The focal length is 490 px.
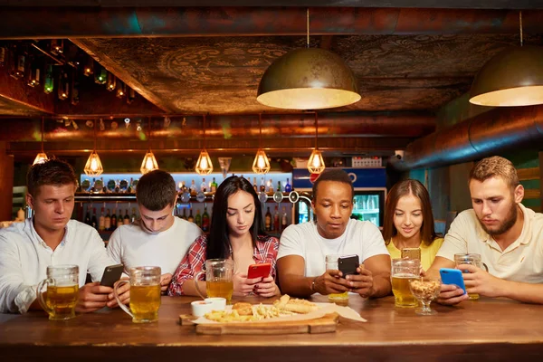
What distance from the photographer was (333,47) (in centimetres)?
464

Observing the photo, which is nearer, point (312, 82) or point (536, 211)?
point (312, 82)

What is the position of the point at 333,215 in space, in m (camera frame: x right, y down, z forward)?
(0.34, 0.19, 2.65)

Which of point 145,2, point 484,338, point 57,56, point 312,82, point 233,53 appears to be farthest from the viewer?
point 57,56

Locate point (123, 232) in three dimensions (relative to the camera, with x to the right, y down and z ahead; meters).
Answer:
(-0.97, 0.33, 3.21)

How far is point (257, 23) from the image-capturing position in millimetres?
3119

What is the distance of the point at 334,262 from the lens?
2342 mm

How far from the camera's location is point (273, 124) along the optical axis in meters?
7.83

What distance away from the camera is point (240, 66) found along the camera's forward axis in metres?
5.13

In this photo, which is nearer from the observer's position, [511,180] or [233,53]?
[511,180]

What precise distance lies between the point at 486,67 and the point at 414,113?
211 inches

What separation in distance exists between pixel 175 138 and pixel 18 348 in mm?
6880

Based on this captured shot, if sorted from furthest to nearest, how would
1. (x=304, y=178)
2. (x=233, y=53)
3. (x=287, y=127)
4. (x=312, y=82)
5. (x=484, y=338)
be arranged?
1. (x=304, y=178)
2. (x=287, y=127)
3. (x=233, y=53)
4. (x=312, y=82)
5. (x=484, y=338)

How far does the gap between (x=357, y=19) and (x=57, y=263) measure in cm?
230

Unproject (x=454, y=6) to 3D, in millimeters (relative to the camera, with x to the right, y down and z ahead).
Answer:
(1042, -991, 2787)

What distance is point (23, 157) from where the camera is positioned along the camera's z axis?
376 inches

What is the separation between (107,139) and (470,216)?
646 centimetres

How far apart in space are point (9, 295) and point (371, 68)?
4.26 metres

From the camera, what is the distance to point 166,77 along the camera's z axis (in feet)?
18.5

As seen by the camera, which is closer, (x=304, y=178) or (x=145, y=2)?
(x=145, y=2)

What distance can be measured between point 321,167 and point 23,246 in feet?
17.2

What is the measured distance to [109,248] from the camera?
3.25 m

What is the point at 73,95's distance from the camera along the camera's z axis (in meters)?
6.74
